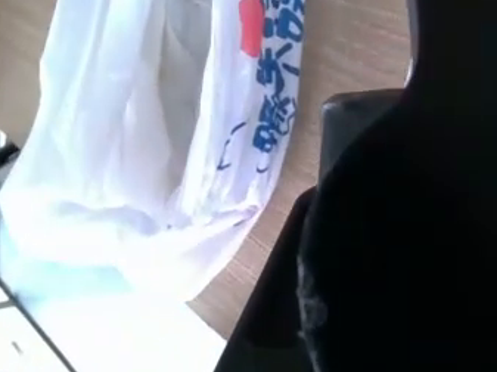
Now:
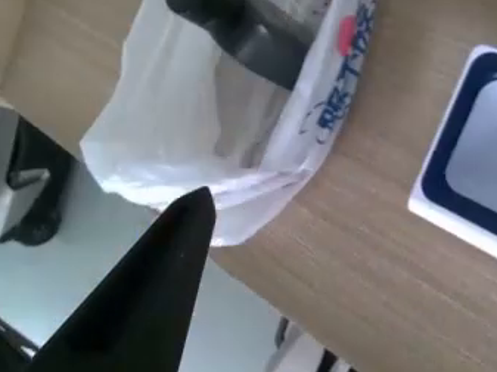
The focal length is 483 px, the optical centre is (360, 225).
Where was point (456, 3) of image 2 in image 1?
out of view
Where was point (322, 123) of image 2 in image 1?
[259, 145]
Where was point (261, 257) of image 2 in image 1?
[231, 306]
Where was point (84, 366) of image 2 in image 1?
on the gripper
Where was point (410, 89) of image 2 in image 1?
[371, 76]
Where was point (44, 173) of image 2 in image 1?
hidden
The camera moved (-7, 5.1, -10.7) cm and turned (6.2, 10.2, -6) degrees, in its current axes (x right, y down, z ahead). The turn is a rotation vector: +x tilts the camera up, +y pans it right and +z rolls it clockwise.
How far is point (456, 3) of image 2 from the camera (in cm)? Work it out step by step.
Same point in image 1: out of view, so can't triangulate
Estimated depth ≈ 35.0 cm
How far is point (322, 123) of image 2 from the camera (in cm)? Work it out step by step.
Same point in image 1: (259, 145)
Lens distortion: small
With the camera's turn undone = (259, 145) rotated by (-6.2, -10.2, 6) degrees = (174, 180)
Parallax in x = 174 - 322 = -148 px
Pixels from centre = 174 - 360 = -186 px
Depth = (focal length * move right - pixels from centre * move ahead) / parallax = (483 * (-7) - (-186) * (-10.7)) / (-148) = (-3381 - 1990.2) / (-148) = -5371.2 / (-148) = 36.3 cm
